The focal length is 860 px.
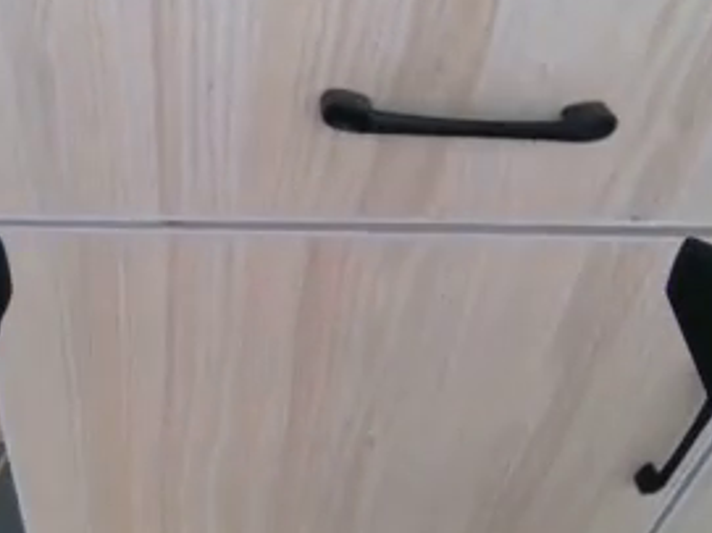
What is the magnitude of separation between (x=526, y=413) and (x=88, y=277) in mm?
264

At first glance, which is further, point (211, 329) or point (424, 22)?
point (211, 329)

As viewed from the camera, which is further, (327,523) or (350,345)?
(327,523)

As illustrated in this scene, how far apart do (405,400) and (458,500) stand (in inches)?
4.52

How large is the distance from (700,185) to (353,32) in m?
0.183

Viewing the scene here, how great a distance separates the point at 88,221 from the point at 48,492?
215 millimetres

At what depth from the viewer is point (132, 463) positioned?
1.627 feet

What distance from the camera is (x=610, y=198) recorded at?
0.407 meters

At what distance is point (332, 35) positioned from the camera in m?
0.333

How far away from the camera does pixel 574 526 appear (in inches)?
23.77

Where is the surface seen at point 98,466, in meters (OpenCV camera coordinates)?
(-0.151, 0.118, 0.494)

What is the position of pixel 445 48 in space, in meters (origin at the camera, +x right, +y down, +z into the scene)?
(0.034, -0.085, 0.344)

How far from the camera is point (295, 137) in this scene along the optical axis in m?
0.362

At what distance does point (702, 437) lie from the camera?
54.6cm

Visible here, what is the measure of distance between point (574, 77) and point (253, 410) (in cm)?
24.3

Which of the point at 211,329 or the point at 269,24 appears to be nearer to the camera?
the point at 269,24

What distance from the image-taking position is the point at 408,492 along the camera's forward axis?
0.551m

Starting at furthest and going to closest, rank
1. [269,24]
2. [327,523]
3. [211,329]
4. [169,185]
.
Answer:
[327,523]
[211,329]
[169,185]
[269,24]

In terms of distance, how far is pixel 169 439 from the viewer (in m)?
0.485

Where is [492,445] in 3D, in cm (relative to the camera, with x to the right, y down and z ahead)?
(8.2, 10.8, 52.5)

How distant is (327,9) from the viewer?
32.6 centimetres

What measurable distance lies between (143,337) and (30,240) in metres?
0.079

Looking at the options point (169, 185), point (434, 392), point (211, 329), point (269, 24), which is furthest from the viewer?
point (434, 392)
